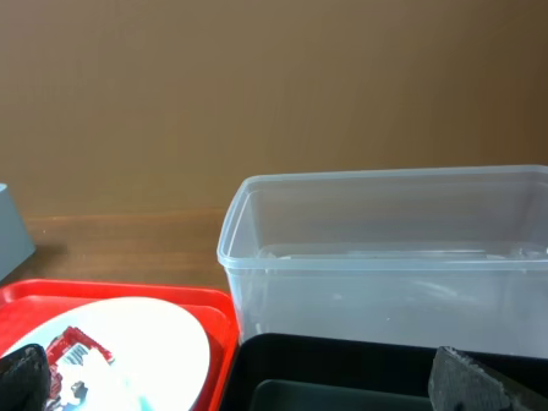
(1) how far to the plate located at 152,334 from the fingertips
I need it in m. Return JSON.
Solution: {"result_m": 0.297}
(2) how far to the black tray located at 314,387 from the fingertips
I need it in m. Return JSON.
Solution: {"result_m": 0.241}
